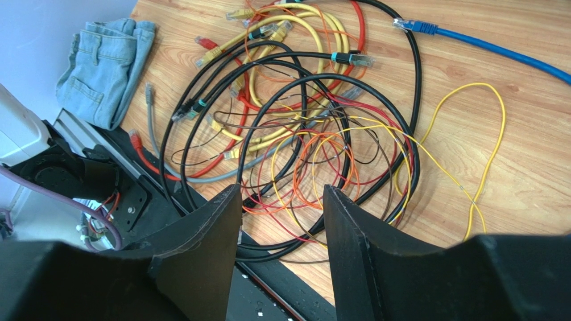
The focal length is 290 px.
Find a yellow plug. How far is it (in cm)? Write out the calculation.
Pixel: (215, 51)
Endpoints: (196, 64), (220, 49)
Size in pixels = sqrt((220 - 196)**2 + (64 - 49)**2) = 28 px
Real size ~ 4.4 cm
Distance from the camera = focal length * real size / size in pixels = 290 * 4.4 / 28 = 45.6 cm
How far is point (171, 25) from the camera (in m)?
0.532
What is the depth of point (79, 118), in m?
0.608
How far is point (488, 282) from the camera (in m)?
0.033
